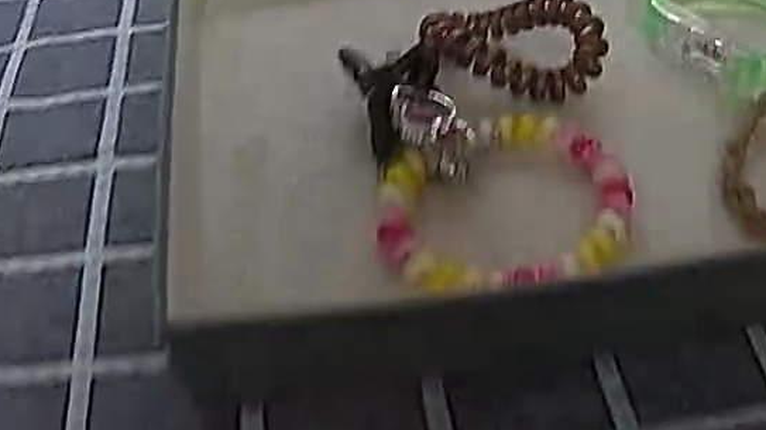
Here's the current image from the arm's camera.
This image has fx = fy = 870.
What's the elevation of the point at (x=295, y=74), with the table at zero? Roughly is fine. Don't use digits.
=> zero inches
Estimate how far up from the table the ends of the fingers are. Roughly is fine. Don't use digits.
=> two inches
